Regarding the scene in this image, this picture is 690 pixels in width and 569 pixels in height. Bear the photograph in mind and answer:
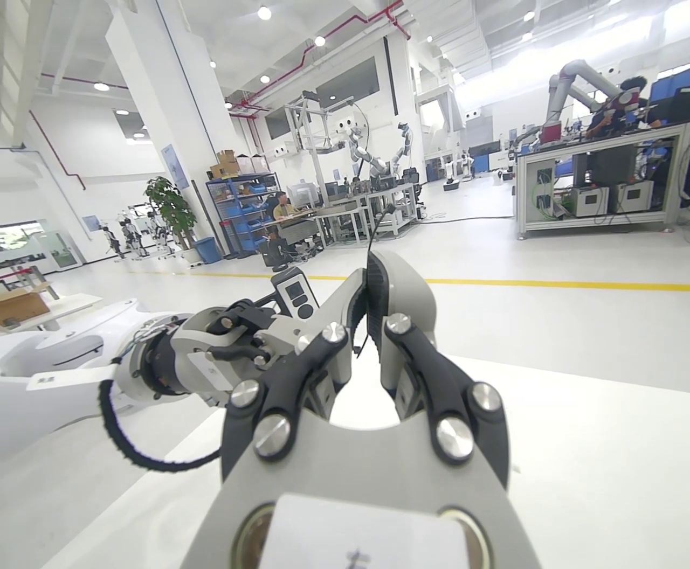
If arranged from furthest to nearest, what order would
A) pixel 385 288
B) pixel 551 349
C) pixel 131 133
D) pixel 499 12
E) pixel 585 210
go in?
pixel 131 133 > pixel 499 12 > pixel 585 210 > pixel 551 349 > pixel 385 288

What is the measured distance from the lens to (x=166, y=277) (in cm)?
436.2

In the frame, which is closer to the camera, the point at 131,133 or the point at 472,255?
the point at 472,255

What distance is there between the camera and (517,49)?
5.388 m

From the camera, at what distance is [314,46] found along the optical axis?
538.7cm

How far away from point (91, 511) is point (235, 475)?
1846 millimetres

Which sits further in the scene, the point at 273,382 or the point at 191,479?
the point at 191,479

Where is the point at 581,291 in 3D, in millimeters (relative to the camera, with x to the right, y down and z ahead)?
(1532, 181, 1703)

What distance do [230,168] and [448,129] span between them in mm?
5153

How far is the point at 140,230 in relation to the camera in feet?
19.464

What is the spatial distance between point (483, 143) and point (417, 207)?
123.92 inches

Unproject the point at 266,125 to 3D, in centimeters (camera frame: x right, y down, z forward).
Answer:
(-278.0, -394.9, 670.7)

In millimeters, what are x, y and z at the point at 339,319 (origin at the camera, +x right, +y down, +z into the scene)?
(-11, 22, 101)

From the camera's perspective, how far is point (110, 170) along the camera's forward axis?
226.69 inches

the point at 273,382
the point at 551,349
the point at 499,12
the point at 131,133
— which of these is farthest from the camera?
the point at 131,133

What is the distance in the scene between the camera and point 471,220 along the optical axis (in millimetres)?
3934

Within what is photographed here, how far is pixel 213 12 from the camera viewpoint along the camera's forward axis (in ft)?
12.995

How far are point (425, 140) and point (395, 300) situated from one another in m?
7.072

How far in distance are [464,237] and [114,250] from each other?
8.087 m

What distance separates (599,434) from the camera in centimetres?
31.9

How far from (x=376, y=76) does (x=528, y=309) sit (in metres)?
6.524

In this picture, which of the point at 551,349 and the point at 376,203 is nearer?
the point at 551,349

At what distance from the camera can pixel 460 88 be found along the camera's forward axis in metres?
6.135
